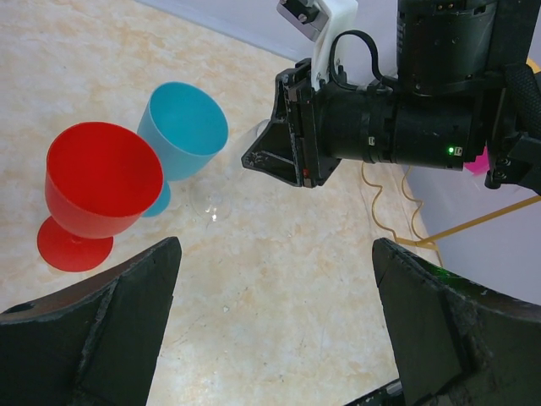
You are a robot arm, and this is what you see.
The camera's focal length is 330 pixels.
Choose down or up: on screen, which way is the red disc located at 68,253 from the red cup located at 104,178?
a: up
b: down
b
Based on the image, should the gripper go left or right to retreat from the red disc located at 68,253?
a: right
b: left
a
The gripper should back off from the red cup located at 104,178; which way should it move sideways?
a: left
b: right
b
